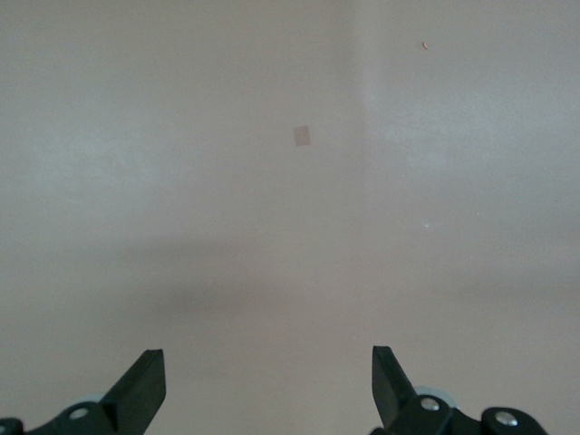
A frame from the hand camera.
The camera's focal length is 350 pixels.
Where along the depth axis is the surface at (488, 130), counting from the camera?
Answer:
53.8 centimetres.
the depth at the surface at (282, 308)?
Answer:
58.6 centimetres.
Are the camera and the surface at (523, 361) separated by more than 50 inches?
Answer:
No.
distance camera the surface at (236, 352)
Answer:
59.9 centimetres.
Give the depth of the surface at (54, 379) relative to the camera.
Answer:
61.8 centimetres.
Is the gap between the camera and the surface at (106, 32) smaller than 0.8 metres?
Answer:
Yes.
